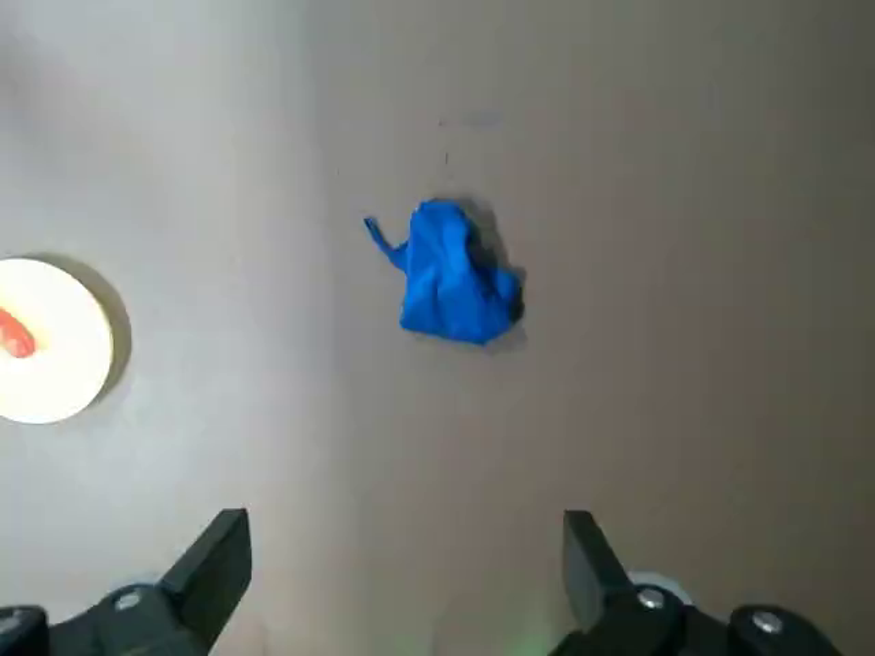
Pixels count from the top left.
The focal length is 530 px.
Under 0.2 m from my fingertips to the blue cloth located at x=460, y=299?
No
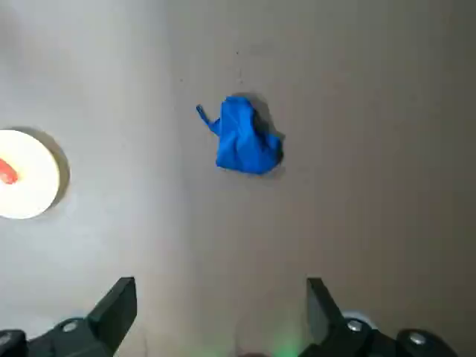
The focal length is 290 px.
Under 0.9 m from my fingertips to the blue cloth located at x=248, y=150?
Yes
